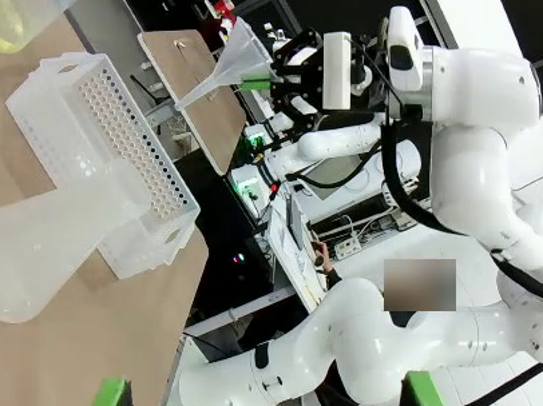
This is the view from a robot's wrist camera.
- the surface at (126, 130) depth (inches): 28.2
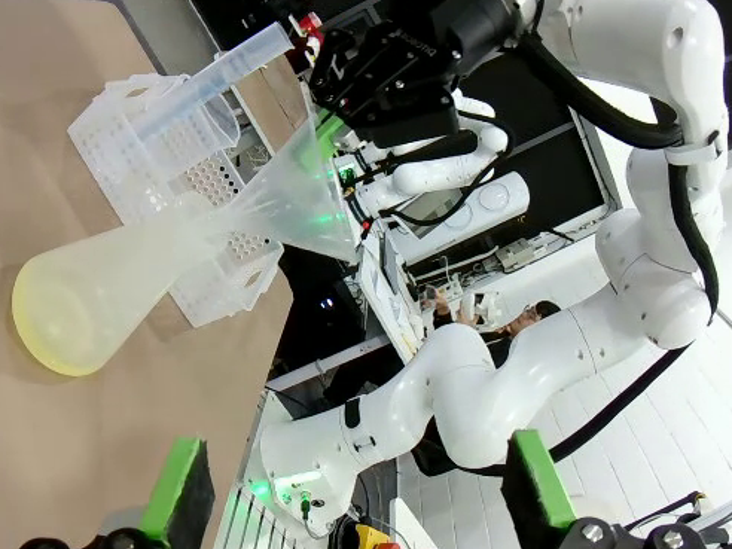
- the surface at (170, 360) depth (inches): 20.4
